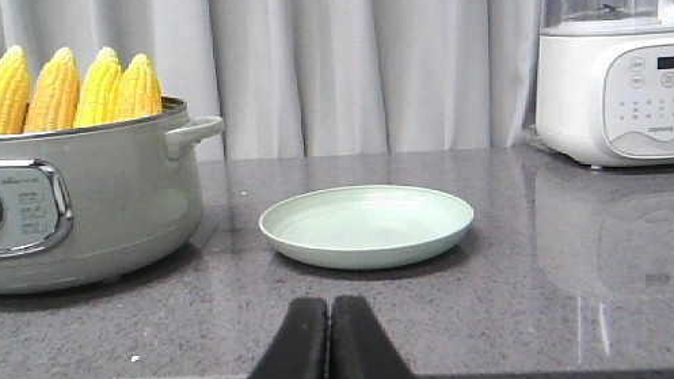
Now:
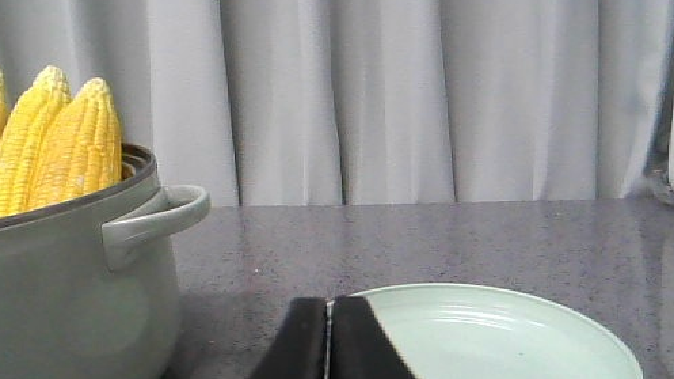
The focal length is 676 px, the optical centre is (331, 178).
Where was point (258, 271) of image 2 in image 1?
[244, 193]
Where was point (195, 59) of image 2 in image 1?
[190, 46]
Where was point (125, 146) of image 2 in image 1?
[163, 97]
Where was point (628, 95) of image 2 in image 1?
[511, 71]
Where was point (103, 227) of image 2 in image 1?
[165, 133]
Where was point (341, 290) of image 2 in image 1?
[303, 194]
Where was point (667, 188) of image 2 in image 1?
[536, 136]
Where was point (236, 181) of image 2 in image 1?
[222, 140]
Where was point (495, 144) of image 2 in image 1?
[417, 109]
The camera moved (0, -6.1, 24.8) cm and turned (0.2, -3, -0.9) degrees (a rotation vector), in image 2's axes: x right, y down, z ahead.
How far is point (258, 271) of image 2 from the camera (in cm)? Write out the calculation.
In image 1: (244, 193)
Lens distortion: small
Corrected for the turn = (244, 193) rotated by (-0.2, 3, 0.9) degrees = (280, 194)
Shift in y = 194 - 271 = -77 px
Pixels from centre = 194 - 178 = 16 px
Depth = (focal length · move down - pixels from centre · move ahead) / shift = (676 · (-6.1) - 16 · 24.8) / (-77) = (-4123.6 - 396.8) / (-77) = -4520.4 / (-77) = 58.7 cm
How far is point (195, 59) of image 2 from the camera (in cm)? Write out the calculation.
In image 1: (190, 46)
Lens distortion: small
Corrected for the turn = (190, 46) rotated by (-0.2, 3, 0.9) degrees = (229, 48)
Shift in x = 229 - 195 = 34 px
Pixels from centre = 229 - 331 = -102 px
Depth = (focal length · move right - pixels from centre · move ahead) / shift = (676 · 0 - (-102) · 24.8) / 34 = (0 - (-2529.6)) / 34 = 2529.6 / 34 = 74.4 cm
